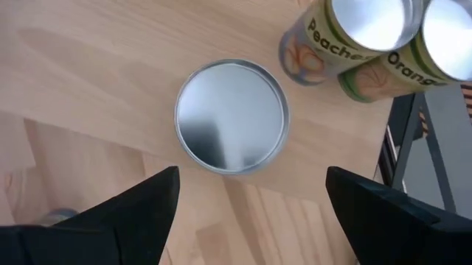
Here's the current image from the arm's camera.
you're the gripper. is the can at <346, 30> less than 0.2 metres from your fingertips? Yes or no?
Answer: yes
